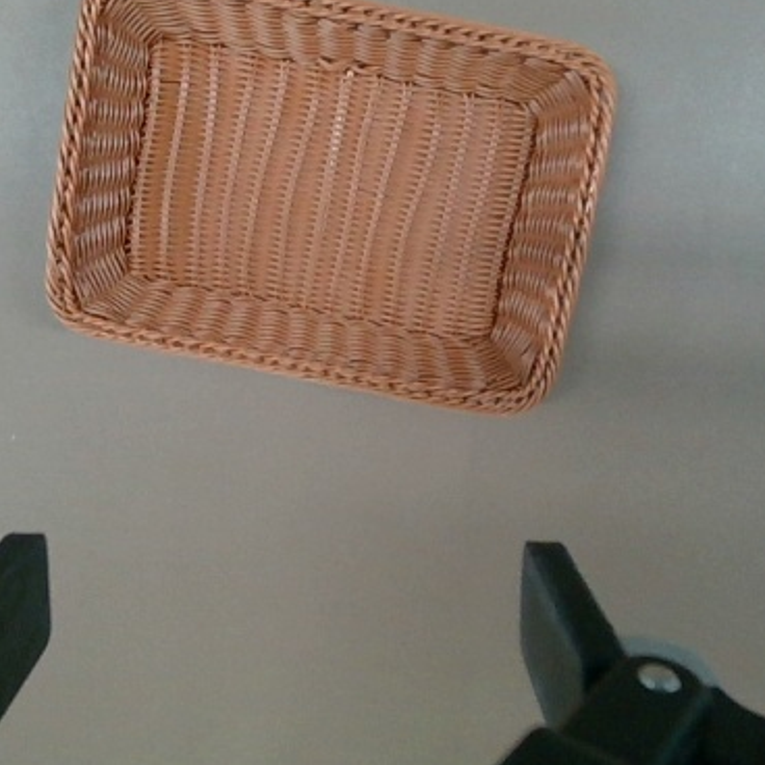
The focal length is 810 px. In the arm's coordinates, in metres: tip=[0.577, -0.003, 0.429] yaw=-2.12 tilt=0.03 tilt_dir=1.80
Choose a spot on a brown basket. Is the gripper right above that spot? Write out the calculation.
Brown basket: at (327, 188)
Spot straight below the gripper: (335, 302)
Gap right in the image ≈ -0.004 m
Gap up in the image ≈ 0.083 m
Image right, in the arm's axes = (cos(yaw), sin(yaw)) = (cos(-2.12), sin(-2.12)) = (-0.522, -0.853)
Image up, in the arm's axes = (-sin(yaw), cos(yaw)) = (0.853, -0.522)
Move = gap right · image right + gap up · image up = -0.004 · (-0.522, -0.853) + 0.083 · (0.853, -0.522) = (0.073, -0.040) m
Goal = tip + move = (0.577, -0.003) + (0.073, -0.040) = (0.650, -0.043) m
Distance to move = √(0.073² + (-0.040)²) = 0.083 m
Lined up (within 0.02 m)? 0.083 ≥ 0.02, so no
